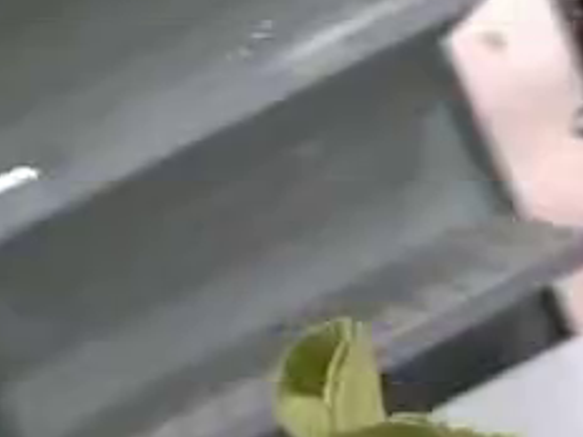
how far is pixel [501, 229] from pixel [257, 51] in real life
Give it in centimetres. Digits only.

49.6

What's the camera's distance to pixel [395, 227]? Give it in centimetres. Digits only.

140.7

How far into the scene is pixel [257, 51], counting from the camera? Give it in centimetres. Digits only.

140.6

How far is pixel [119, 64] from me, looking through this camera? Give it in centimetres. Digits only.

138.6

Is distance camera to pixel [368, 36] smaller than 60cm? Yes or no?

no

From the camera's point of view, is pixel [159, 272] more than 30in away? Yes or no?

yes

